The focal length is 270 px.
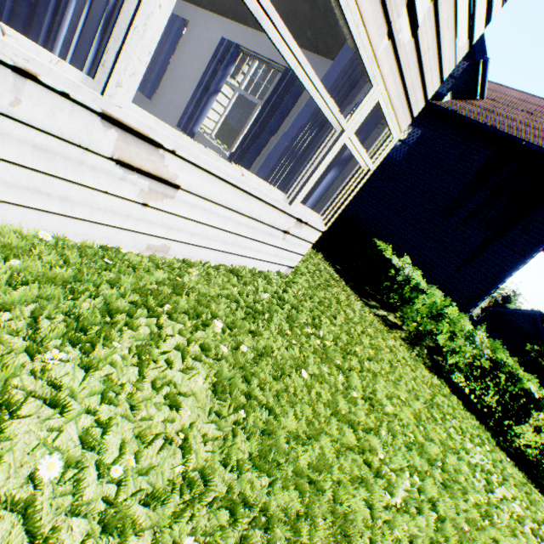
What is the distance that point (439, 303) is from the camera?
24.2ft

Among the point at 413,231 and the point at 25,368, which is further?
the point at 413,231

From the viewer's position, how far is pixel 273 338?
9.21 feet

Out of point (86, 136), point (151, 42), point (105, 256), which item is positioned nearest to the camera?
point (151, 42)

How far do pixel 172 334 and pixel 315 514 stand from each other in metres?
1.49

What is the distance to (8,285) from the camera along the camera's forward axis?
1.36 m

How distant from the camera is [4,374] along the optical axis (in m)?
1.11

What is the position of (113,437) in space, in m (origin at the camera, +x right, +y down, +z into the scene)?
(-0.75, 0.78, 1.28)

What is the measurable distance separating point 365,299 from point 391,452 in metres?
5.34

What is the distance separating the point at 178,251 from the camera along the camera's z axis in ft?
8.71

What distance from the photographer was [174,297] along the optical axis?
83.7 inches

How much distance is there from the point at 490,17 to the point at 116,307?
192 inches

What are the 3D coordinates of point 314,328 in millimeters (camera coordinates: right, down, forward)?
(568, 763, 3672)

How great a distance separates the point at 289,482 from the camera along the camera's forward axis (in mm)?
1755

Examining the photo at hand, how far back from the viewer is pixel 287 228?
351 centimetres

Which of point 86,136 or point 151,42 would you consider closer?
point 151,42

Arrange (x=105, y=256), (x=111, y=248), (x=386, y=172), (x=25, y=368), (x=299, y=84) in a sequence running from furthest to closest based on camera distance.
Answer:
(x=386, y=172) → (x=299, y=84) → (x=111, y=248) → (x=105, y=256) → (x=25, y=368)

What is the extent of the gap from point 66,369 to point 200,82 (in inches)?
282

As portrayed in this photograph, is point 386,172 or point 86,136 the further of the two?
point 386,172

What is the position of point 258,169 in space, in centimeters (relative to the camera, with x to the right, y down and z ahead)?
(-26, -205, 545)

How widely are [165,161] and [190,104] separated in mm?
5760

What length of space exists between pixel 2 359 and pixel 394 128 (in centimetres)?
416

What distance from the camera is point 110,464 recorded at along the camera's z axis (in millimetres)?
1205
